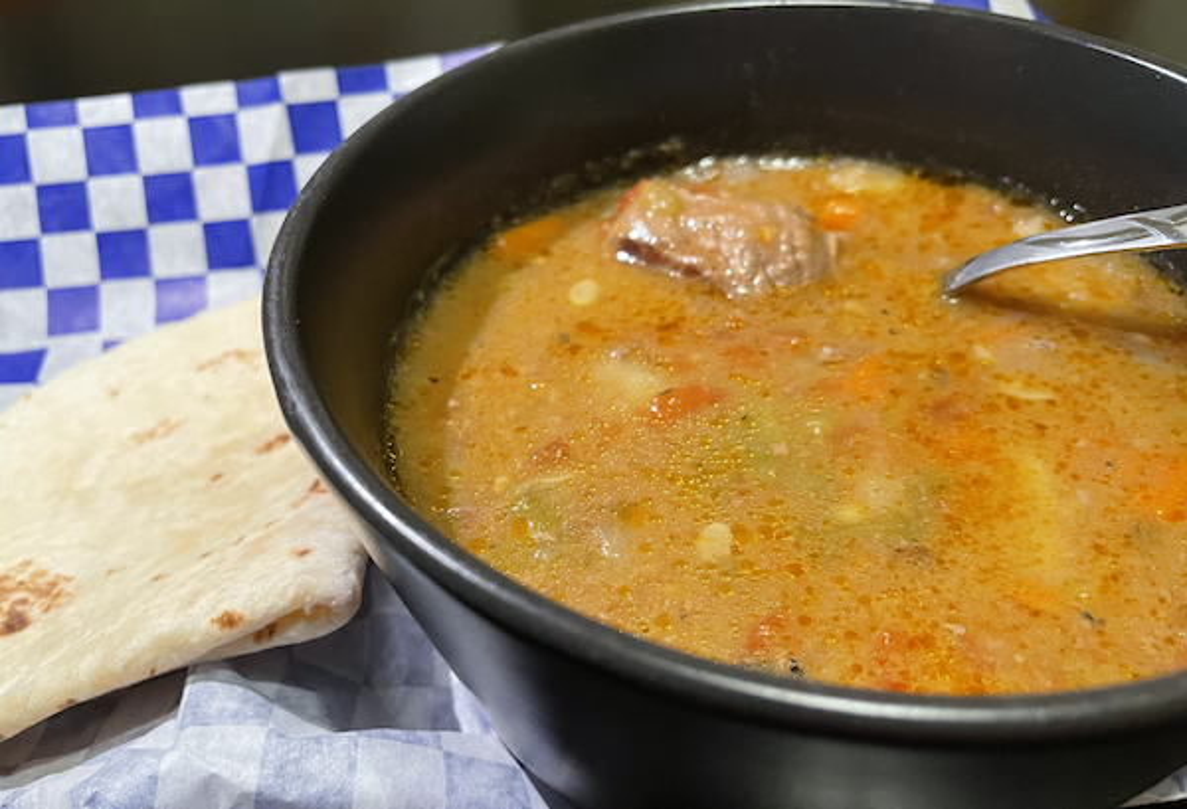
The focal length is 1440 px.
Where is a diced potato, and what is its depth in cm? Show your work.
Pixel: (626, 382)
Endpoints: (592, 370), (667, 386)
Span in the image = √((667 - 592)² + (386 - 370)²) = 77 px
Real span ≈ 1.2 cm
Distance from the camera = focal length × real span / span in the image = 1440 × 1.2 / 77 = 22.4 cm
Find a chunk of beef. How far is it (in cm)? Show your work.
Pixel: (719, 238)
Endpoints: (612, 220), (831, 260)
Span in the image = √((831 - 612)² + (260 - 220)²) = 223 px
Real span ≈ 3.7 cm
Distance from the camera = focal length × real span / span in the image = 1440 × 3.7 / 223 = 23.9 cm
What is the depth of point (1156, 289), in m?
0.235
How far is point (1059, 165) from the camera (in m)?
0.246
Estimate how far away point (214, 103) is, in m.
0.303
